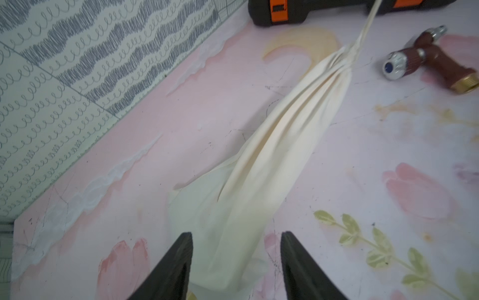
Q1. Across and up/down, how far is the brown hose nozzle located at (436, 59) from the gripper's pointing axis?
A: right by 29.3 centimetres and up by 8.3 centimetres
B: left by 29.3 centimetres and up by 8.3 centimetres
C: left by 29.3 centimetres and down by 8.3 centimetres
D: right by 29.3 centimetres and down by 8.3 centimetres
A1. A

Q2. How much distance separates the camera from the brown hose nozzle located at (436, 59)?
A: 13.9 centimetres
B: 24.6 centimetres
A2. B

